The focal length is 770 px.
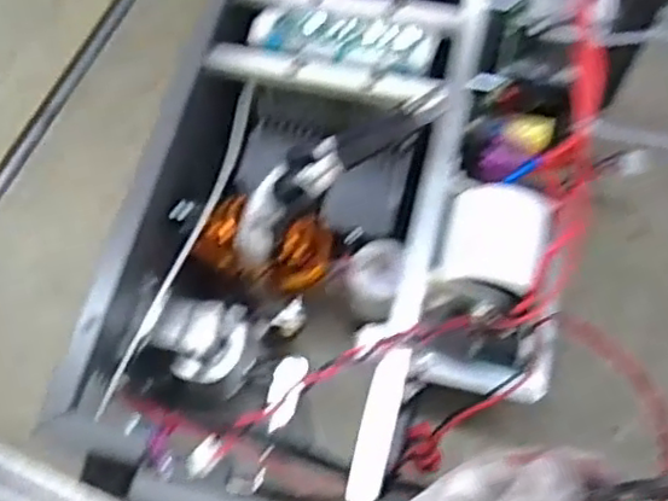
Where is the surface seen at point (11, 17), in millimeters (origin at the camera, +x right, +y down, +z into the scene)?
(-327, -232, 785)

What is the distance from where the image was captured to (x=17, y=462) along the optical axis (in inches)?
22.57

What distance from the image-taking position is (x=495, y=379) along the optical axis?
20.22 inches

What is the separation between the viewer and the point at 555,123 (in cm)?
57.0

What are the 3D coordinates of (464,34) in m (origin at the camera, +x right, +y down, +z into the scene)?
(0.081, -0.135, 0.511)

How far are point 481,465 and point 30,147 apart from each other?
542mm

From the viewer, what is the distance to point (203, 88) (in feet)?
1.813

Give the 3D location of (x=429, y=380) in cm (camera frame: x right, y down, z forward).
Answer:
(6.2, 8.8, 51.1)

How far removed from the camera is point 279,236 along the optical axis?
20.79 inches

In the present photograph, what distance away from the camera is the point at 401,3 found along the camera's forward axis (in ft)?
1.870

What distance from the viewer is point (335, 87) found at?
1.794ft

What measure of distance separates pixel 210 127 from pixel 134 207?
0.125 meters

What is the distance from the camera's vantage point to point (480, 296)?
462mm

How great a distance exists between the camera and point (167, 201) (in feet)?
1.733
